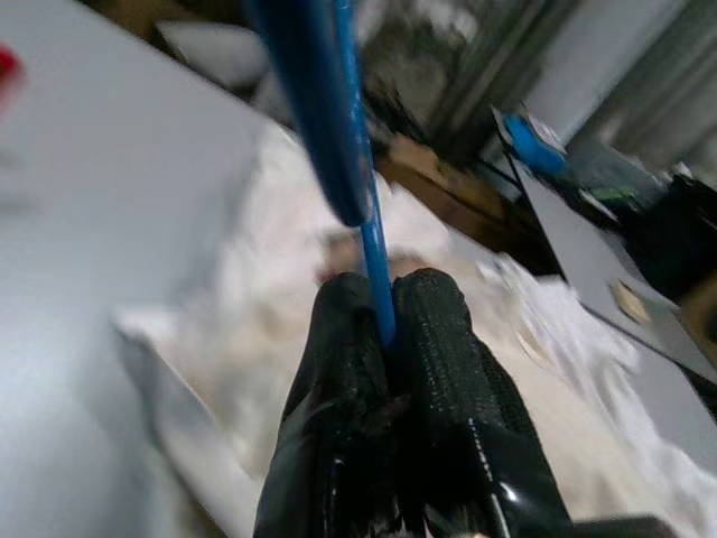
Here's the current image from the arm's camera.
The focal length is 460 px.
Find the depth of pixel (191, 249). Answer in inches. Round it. 14
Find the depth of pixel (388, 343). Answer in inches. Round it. 3
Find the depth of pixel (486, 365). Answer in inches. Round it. 3
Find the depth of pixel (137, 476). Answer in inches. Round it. 9
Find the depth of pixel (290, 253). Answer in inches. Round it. 14
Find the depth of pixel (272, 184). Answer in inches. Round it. 18
